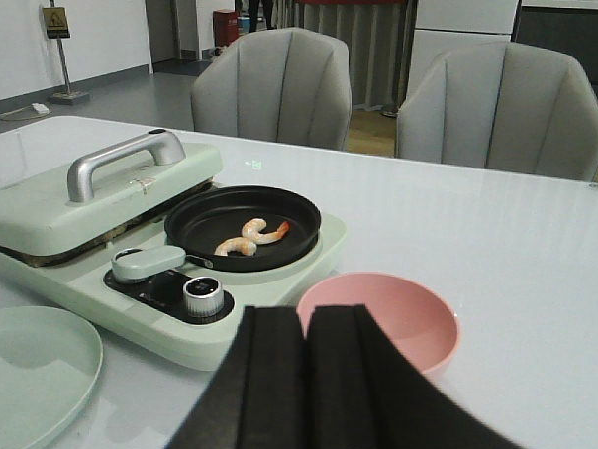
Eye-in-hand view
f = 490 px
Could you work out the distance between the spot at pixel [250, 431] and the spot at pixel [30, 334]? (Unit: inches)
17.7 in
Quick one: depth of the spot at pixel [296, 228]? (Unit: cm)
53.6 cm
